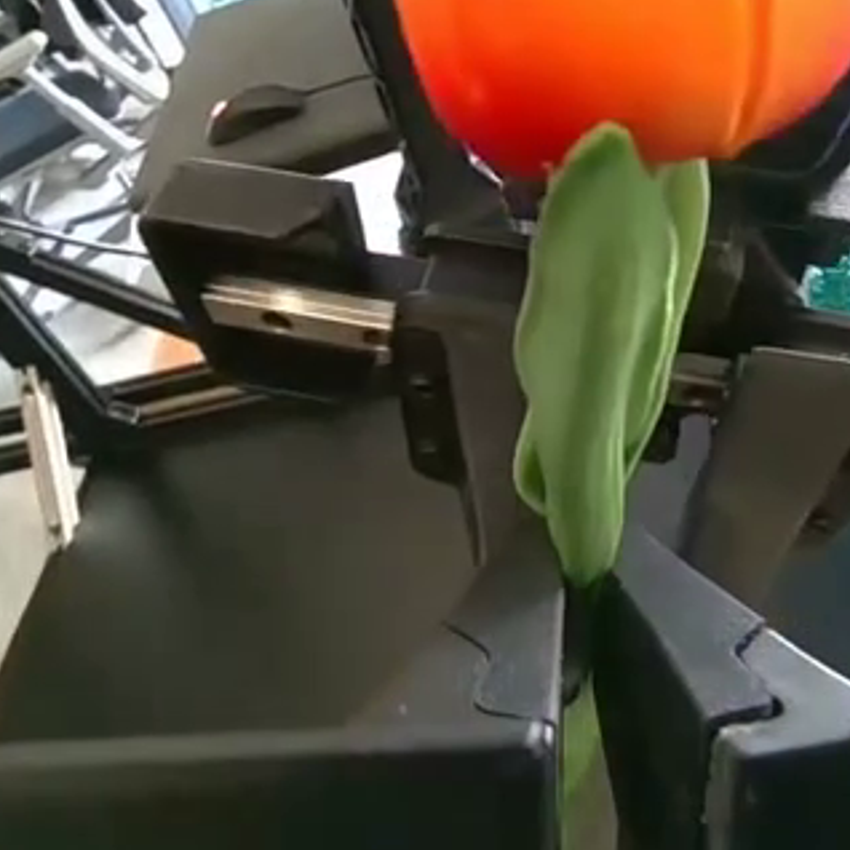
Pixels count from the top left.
The leaf at (x=597, y=354) is at a depth of 88 mm.
A ruler laid along the leaf at (x=597, y=354) would read about 40 mm.
The leaf at (x=597, y=354) is approximately 18 mm in width.
